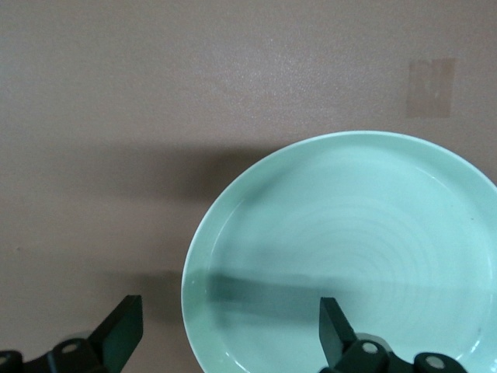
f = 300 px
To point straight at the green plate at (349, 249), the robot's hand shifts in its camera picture up.
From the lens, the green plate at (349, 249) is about 16.9 centimetres away.
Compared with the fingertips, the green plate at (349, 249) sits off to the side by 6.6 centimetres to the right.
